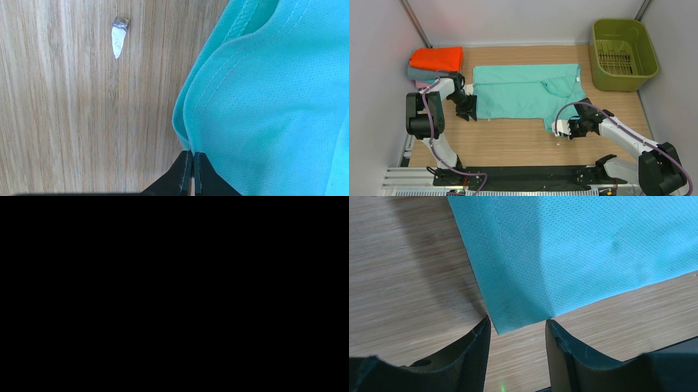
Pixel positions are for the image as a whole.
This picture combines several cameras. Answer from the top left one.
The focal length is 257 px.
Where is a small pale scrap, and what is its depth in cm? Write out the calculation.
Pixel: (119, 38)
Endpoints: (114, 56), (121, 18)
Span in the image = sqrt((121 - 114)^2 + (56 - 18)^2) = 39 px
Actual span: about 1.9 cm
Distance = focal length * actual span / span in the image = 257 * 1.9 / 39 = 12.5 cm
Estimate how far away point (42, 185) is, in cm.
16.0
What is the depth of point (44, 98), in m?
0.138
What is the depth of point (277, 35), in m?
0.135
